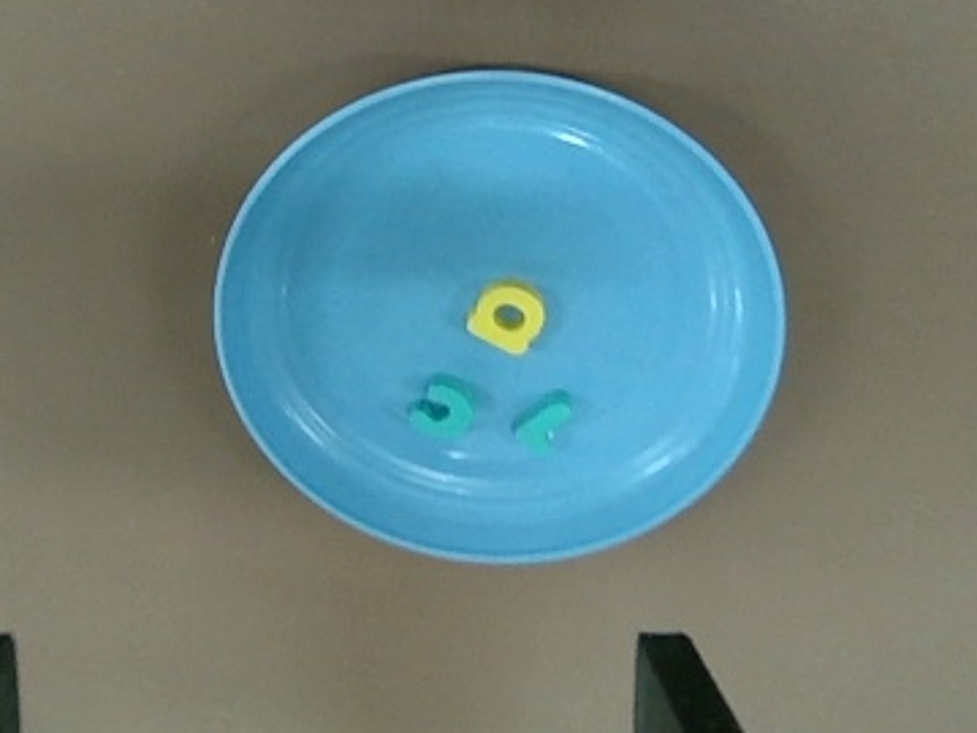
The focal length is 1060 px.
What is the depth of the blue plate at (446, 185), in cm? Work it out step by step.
Actual span ≈ 19.5 cm
Edge pixels: (215, 316), (782, 316)
Span in pixels = 782 − 215 = 567 px
Distance = focal length × actual span / span in pixels = 1060 × 19.5 / 567 = 36.5 cm
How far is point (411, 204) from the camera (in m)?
0.369
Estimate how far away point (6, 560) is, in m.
0.472
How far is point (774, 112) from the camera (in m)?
0.345
